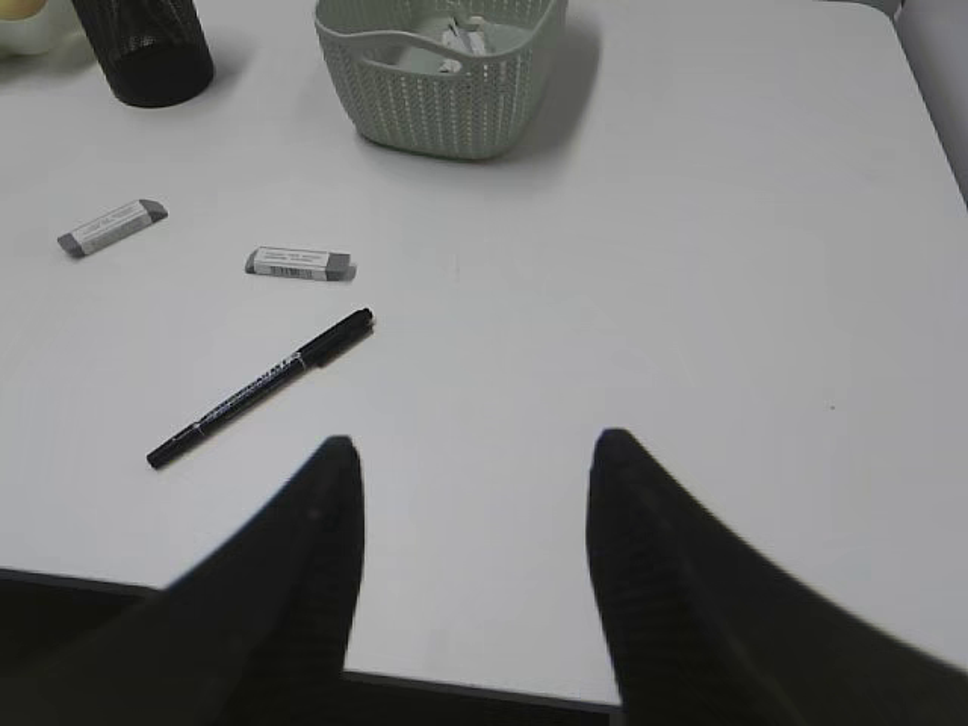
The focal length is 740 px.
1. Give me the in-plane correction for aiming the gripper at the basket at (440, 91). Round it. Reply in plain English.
Move the gripper 0.02 m to the left and 0.02 m up.
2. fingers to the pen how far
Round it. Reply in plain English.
I estimate 0.29 m.
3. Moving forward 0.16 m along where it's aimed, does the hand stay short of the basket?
yes
